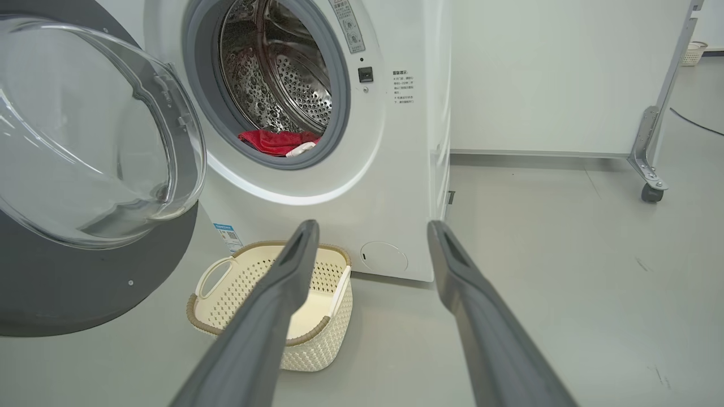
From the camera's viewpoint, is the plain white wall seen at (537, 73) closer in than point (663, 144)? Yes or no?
yes

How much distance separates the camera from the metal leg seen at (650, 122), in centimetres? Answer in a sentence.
Judging by eye, the metal leg seen at (650, 122) is 77.5 centimeters from the camera.

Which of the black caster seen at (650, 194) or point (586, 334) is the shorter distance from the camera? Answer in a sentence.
In the depth comparison of the black caster seen at (650, 194) and point (586, 334), the closer one is point (586, 334).

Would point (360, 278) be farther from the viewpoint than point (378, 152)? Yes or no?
yes

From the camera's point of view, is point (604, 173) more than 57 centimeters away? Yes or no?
yes

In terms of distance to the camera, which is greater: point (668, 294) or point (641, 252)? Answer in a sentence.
Comparing point (641, 252) and point (668, 294), the more distant object is point (641, 252).

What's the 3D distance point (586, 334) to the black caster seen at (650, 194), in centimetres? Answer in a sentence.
Between point (586, 334) and the black caster seen at (650, 194), the distance is 55.0 centimeters.

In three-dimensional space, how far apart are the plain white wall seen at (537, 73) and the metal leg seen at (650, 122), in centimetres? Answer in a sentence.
The actual distance between the plain white wall seen at (537, 73) and the metal leg seen at (650, 122) is close to 36.4 centimeters.

